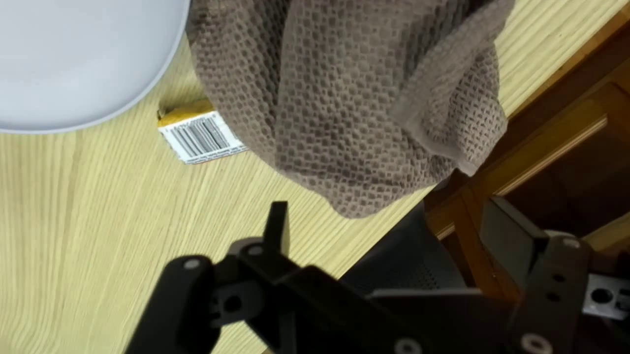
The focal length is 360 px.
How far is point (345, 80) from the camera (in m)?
0.163
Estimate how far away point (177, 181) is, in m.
0.302
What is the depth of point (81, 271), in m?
0.390
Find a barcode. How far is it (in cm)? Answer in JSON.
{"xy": [201, 134], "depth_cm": 23.6}
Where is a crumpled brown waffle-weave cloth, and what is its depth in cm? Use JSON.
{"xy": [345, 98], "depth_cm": 16.7}
